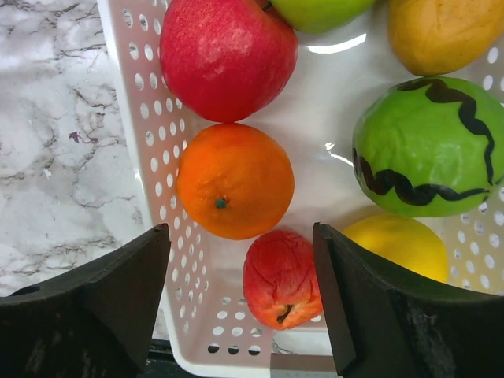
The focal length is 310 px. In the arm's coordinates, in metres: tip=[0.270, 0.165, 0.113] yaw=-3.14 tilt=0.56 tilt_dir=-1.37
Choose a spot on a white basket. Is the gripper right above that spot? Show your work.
White basket: at (347, 66)
Going straight down, the gripper lands at: (250, 210)
Gap right in the image: about 0.059 m
Gap up in the image: about 0.079 m
Image right, in the arm's axes = (cos(yaw), sin(yaw)) = (cos(-3.14), sin(-3.14)) = (-1.000, -0.002)
Image up, in the arm's axes = (-sin(yaw), cos(yaw)) = (0.002, -1.000)
Move = gap right * image right + gap up * image up = 0.059 * (-1.000, -0.002) + 0.079 * (0.002, -1.000) = (-0.059, -0.079) m
Goal = tip + move = (0.270, 0.165) + (-0.059, -0.079) = (0.211, 0.086) m
Length of the move = sqrt((-0.059)^2 + (-0.079)^2) = 0.099 m
Lined up (within 0.02 m)? 0.099 >= 0.02, so no
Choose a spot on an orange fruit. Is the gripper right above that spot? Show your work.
Orange fruit: at (235, 180)
Going straight down, the gripper lands at: (250, 210)
Gap right in the image: about -0.007 m
Gap up in the image: about 0.018 m
Image right, in the arm's axes = (cos(yaw), sin(yaw)) = (cos(-3.14), sin(-3.14)) = (-1.000, -0.002)
Image up, in the arm's axes = (-sin(yaw), cos(yaw)) = (0.002, -1.000)
Move = gap right * image right + gap up * image up = -0.007 * (-1.000, -0.002) + 0.018 * (0.002, -1.000) = (0.007, -0.018) m
Goal = tip + move = (0.270, 0.165) + (0.007, -0.018) = (0.277, 0.147) m
Length of the move = sqrt(0.007^2 + (-0.018)^2) = 0.019 m
Lined up (within 0.02 m)? 0.019 < 0.02, so yes
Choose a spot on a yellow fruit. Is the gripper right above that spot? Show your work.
Yellow fruit: at (403, 240)
Going straight down, the gripper lands at: (250, 210)
Gap right in the image: about 0.095 m
Gap up in the image: about -0.027 m
Image right, in the arm's axes = (cos(yaw), sin(yaw)) = (cos(-3.14), sin(-3.14)) = (-1.000, -0.002)
Image up, in the arm's axes = (-sin(yaw), cos(yaw)) = (0.002, -1.000)
Move = gap right * image right + gap up * image up = 0.095 * (-1.000, -0.002) + (-0.027) * (0.002, -1.000) = (-0.095, 0.027) m
Goal = tip + move = (0.270, 0.165) + (-0.095, 0.027) = (0.175, 0.192) m
Length of the move = sqrt((-0.095)^2 + 0.027^2) = 0.099 m
Lined up (within 0.02 m)? 0.099 >= 0.02, so no
